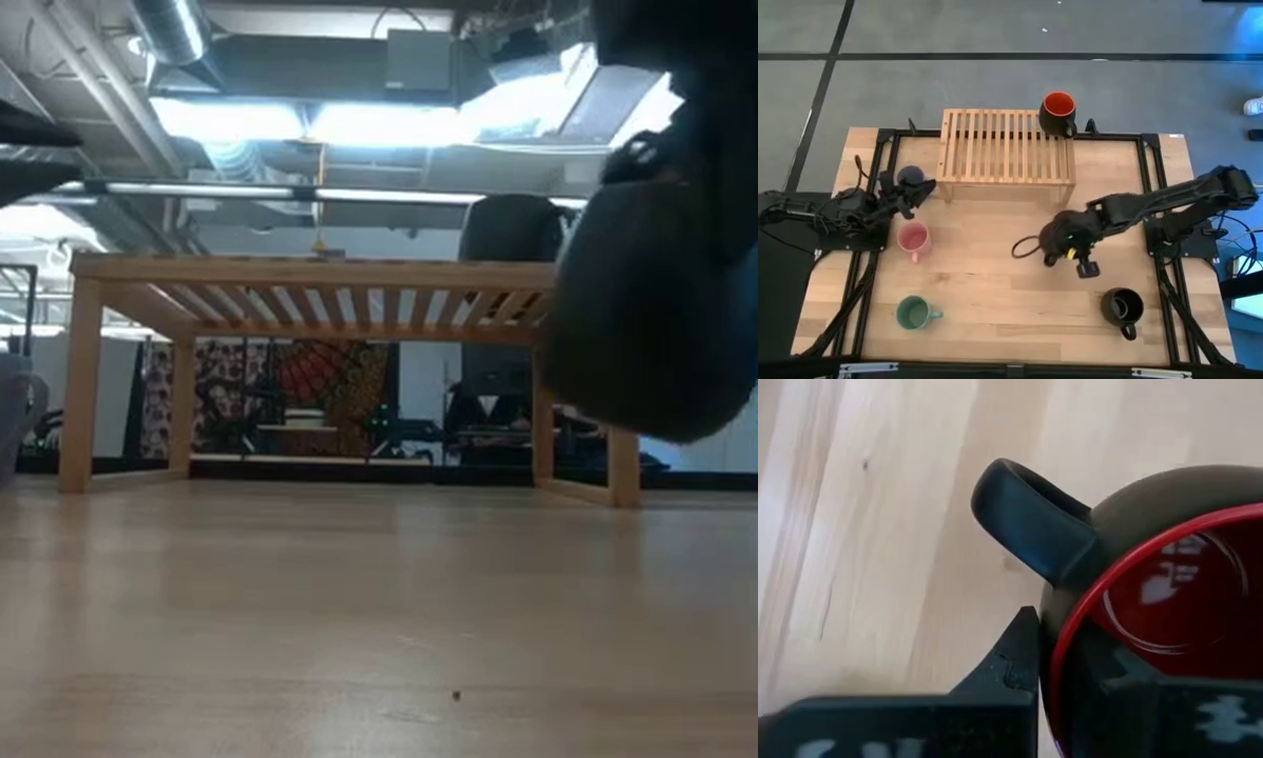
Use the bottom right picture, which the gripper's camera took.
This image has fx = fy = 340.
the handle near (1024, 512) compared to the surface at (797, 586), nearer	The handle near (1024, 512).
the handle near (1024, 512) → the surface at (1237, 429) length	20 cm.
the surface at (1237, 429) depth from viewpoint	21 cm.
